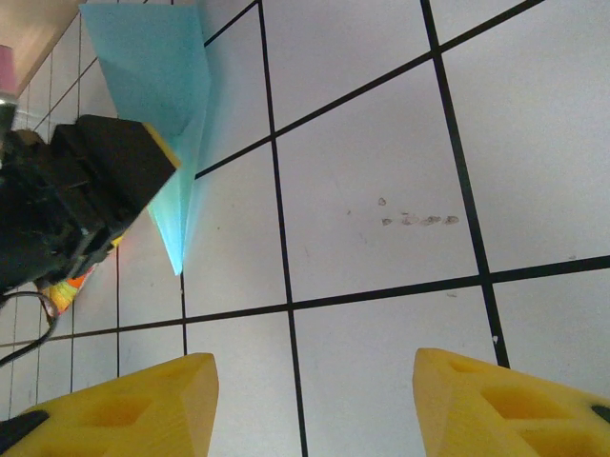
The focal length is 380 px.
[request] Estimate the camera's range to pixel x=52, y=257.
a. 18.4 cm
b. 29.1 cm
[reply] a.
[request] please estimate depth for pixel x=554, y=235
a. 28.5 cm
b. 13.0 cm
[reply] b.
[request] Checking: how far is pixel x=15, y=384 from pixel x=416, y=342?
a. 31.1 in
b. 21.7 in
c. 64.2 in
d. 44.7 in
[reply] b.
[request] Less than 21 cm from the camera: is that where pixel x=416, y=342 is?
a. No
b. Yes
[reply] b.
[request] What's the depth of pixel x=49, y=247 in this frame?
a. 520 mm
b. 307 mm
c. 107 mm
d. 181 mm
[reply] d.
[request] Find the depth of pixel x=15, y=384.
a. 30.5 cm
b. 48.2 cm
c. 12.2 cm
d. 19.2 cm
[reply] b.
